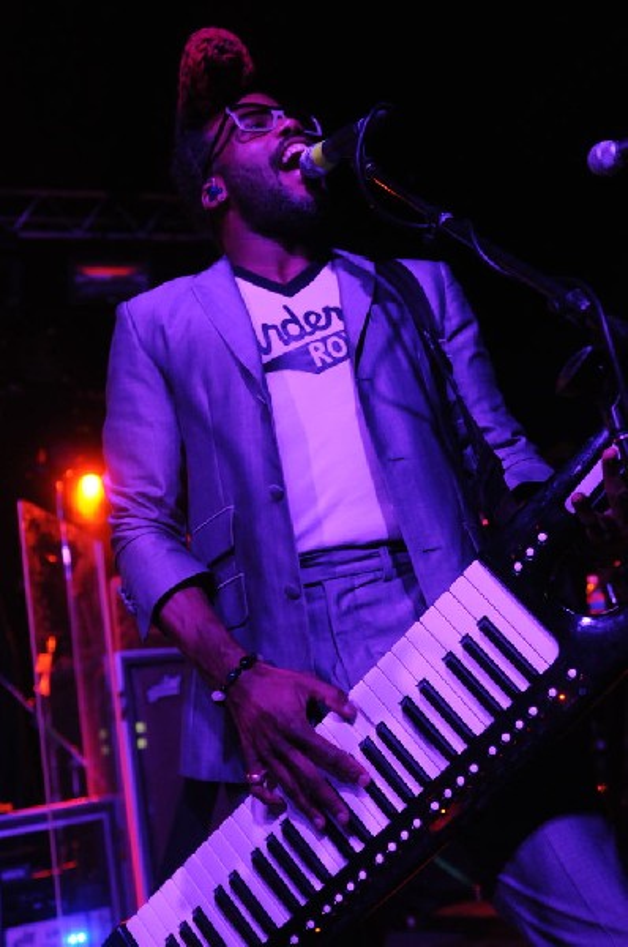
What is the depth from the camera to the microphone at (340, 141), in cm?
204.5
